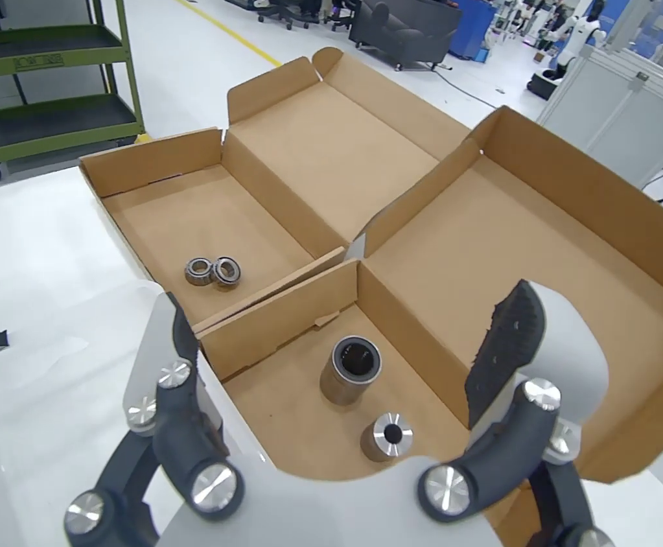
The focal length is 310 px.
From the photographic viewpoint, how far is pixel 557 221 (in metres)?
0.318

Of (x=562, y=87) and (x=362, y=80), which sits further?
(x=562, y=87)

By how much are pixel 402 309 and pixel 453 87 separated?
142.52 inches

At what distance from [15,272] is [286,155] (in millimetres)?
378

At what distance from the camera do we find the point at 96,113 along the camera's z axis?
134.7 cm

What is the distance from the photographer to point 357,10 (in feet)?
9.678

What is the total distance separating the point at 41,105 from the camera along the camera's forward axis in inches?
51.36

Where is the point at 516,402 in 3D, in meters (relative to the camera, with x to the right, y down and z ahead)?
(0.045, 0.031, 0.071)

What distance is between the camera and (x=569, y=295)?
0.296 metres

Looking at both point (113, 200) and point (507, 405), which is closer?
point (507, 405)

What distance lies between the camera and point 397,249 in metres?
0.367

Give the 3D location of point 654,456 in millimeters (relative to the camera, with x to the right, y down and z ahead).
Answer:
(253, 144, 205)

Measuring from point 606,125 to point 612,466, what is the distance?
271.3 cm

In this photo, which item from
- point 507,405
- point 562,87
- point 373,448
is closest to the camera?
point 507,405

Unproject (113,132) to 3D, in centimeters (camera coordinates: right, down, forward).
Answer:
(-93.4, -60.0, 131.9)

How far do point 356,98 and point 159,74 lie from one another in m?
2.006

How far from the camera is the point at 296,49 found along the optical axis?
270.2 cm

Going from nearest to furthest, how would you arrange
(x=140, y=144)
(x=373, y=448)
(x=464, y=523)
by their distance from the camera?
(x=464, y=523) < (x=373, y=448) < (x=140, y=144)

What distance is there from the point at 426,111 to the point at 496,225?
0.807 ft

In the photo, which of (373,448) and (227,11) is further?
(227,11)

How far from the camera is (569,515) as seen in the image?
0.208 ft

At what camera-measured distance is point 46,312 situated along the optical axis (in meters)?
0.346

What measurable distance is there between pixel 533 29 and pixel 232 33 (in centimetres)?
480.8
